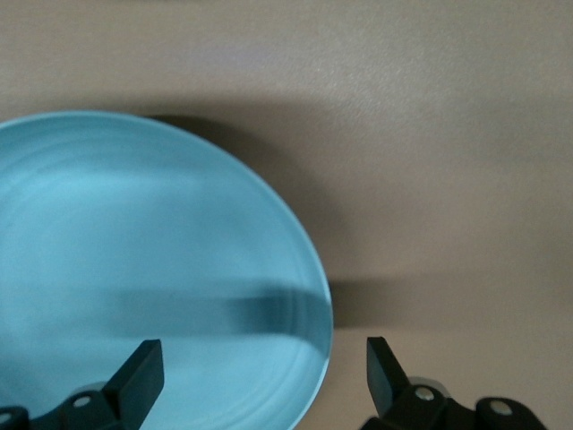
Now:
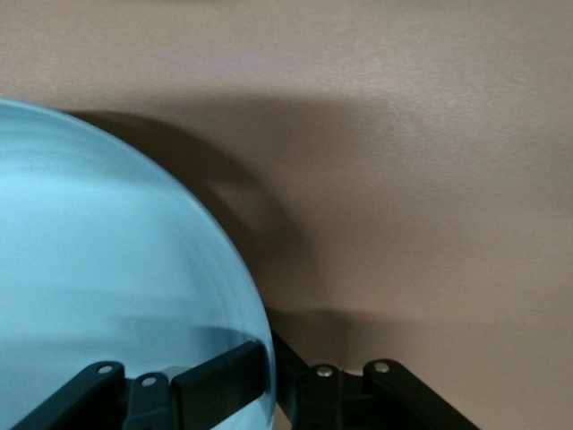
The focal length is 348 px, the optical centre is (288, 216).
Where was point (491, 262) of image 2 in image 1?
[442, 199]
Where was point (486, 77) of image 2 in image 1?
[424, 48]
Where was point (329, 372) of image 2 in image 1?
on the gripper
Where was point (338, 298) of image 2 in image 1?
[323, 243]
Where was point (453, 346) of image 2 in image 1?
[419, 272]
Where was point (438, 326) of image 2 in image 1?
[406, 257]
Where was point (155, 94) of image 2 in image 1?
[152, 82]
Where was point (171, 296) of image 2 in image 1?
[181, 257]
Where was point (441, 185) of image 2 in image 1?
[397, 139]
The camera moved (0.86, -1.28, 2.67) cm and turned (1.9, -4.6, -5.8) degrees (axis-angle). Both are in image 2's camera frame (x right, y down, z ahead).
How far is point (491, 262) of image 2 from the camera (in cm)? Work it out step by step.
Same point in image 1: (442, 199)
Lens distortion: small
Without the rotation = (442, 199) rotated by (-1.9, 4.6, 5.8) degrees = (477, 228)
Disparity in y = 228 - 262 = -34 px
Pixels from centre = 228 - 216 = 12 px
Depth = (focal length * move down - pixels from centre * move ahead) / disparity = (348 * (-1.28) - 12 * 2.67) / (-34) = (-445.44 - 32.04) / (-34) = -477.48 / (-34) = 14.0 cm
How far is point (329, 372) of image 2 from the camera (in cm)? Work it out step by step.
Same point in image 1: it moves with the camera, so can't triangulate
Depth by eye ~ 10.9 cm
